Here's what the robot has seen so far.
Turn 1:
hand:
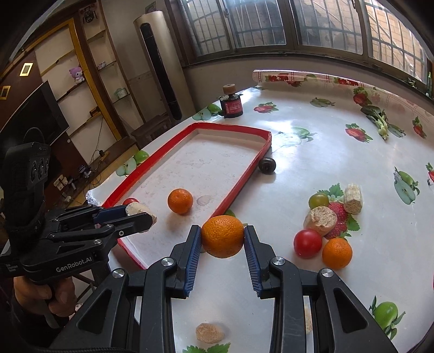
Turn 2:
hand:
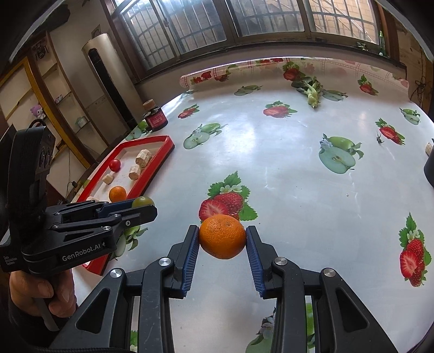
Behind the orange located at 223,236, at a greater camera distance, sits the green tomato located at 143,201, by sixty-four millimetres.
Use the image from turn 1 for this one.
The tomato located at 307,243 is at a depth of one hundred forty-nine millimetres.
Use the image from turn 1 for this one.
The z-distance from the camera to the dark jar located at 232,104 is four hundred six millimetres.
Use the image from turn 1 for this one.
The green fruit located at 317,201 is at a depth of one hundred eighty-three millimetres.
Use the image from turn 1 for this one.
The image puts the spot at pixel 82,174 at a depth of one thousand three hundred fifty-six millimetres.
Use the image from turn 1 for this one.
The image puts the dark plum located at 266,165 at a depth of two hundred fifty millimetres.
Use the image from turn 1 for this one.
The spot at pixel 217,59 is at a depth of one thousand three hundred ninety-five millimetres.
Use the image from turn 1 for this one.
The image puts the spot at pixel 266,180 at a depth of two hundred fifty-two millimetres.
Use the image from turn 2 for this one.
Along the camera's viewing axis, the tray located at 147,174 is two hundred seventy-seven millimetres out.
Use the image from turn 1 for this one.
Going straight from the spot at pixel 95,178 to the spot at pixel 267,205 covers one thousand seven hundred eighty-three millimetres.
